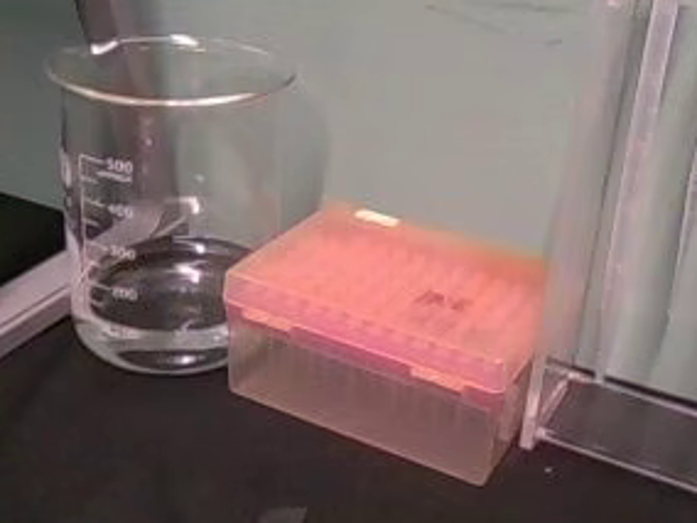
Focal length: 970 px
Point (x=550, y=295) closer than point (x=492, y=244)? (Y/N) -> Y
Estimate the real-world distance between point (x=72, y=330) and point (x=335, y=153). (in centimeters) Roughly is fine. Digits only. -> 14
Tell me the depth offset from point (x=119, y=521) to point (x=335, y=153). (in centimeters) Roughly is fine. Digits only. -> 11
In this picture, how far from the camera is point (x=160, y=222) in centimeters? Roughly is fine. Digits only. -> 37
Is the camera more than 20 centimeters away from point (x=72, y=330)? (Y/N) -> Y
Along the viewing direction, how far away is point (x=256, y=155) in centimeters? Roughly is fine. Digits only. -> 37
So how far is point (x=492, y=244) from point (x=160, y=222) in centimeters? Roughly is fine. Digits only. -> 14
